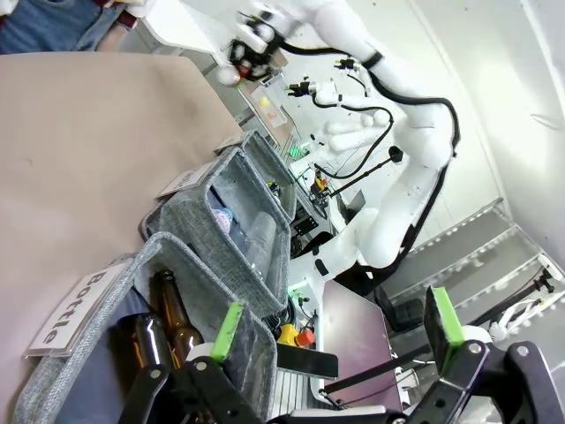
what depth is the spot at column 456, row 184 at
Close to 332.9 centimetres.

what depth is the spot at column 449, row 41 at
Close to 268.0 centimetres.

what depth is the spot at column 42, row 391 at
Close to 14.5 centimetres.

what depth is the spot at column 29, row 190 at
Close to 28.0 centimetres.

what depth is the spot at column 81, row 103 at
Close to 41.6 centimetres.

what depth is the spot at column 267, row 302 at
Close to 45.5 centimetres.

